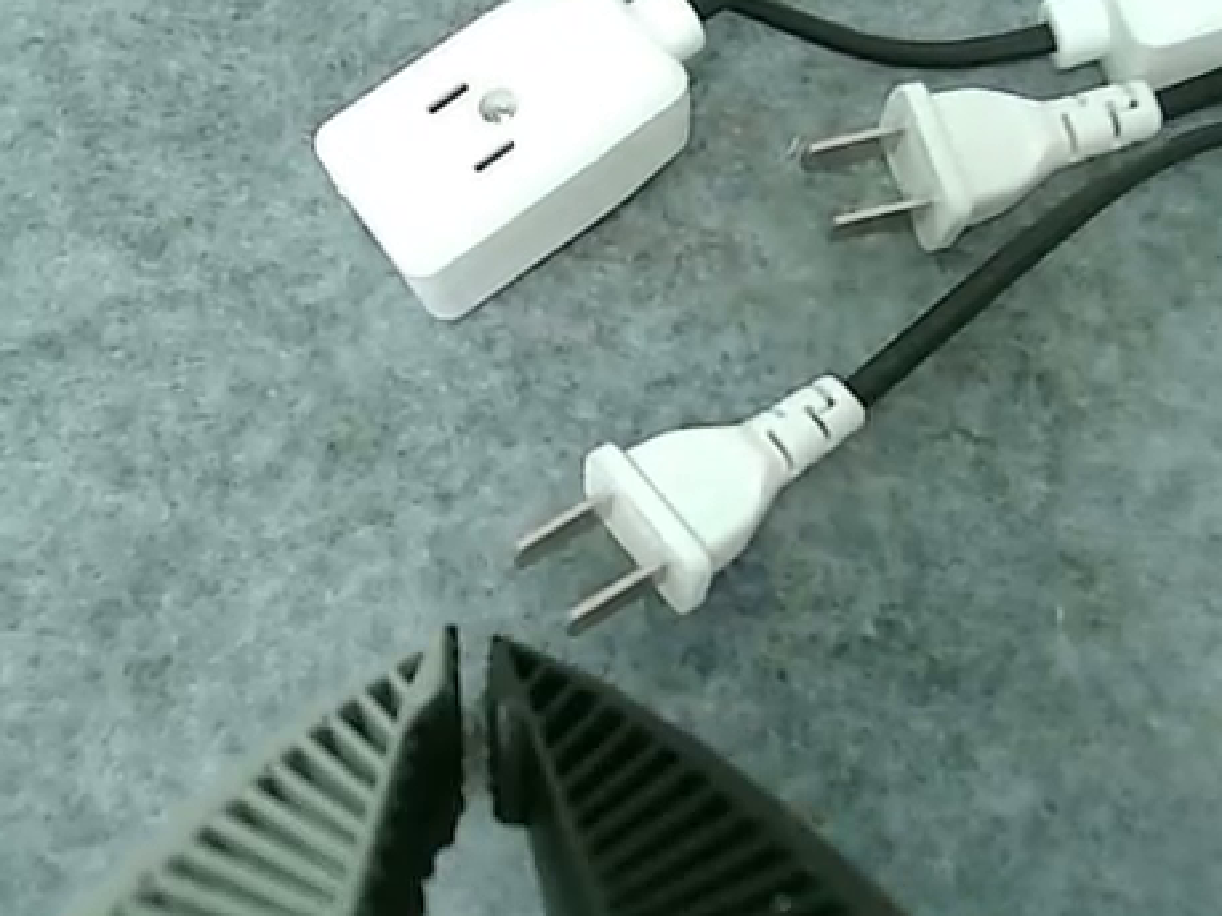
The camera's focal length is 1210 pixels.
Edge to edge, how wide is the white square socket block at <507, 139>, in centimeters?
2.9 cm.
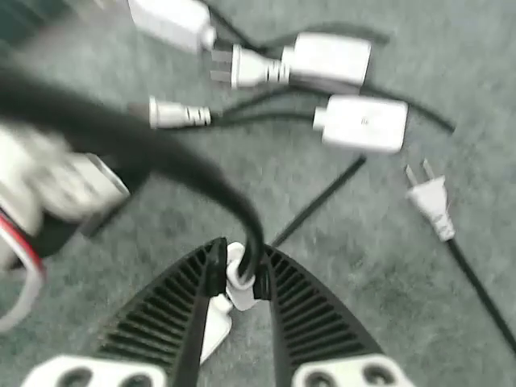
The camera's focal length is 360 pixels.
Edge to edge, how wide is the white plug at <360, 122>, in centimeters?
3.4 cm.
